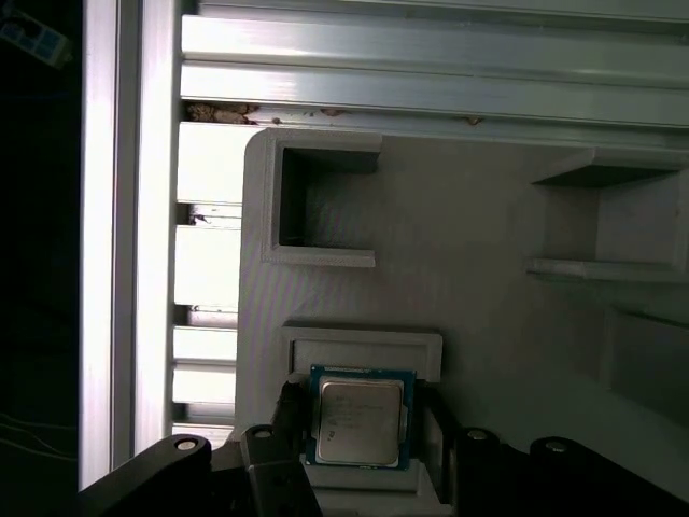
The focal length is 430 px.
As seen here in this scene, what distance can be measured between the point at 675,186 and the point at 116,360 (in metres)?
0.20

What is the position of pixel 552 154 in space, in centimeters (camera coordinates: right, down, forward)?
(7.9, -4.2, 15.8)

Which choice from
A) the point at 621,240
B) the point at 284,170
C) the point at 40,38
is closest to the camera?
the point at 284,170

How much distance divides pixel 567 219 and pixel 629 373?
0.06 meters

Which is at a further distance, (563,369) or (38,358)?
(38,358)

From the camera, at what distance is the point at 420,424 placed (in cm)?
14.6

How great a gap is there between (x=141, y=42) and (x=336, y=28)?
7.5cm

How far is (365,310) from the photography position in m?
0.16

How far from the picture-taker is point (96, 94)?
162 millimetres

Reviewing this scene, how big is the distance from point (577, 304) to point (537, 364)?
2.8 cm

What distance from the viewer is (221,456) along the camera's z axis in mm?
110

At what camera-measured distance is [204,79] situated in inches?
6.45

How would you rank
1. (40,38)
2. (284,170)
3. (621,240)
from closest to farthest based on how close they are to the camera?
(284,170), (621,240), (40,38)

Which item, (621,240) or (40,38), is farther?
(40,38)

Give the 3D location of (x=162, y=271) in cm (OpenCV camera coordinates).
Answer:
(-7.1, 0.2, 16.8)

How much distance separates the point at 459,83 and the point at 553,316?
97 mm

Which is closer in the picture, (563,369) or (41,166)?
(563,369)

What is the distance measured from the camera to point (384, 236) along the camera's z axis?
0.524 feet

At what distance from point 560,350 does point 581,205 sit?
56 millimetres

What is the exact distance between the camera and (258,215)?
159mm

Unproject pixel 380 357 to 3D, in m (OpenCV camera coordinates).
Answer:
(0.014, 0.033, 0.155)

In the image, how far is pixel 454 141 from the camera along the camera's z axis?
0.16 metres

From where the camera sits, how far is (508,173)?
158 mm
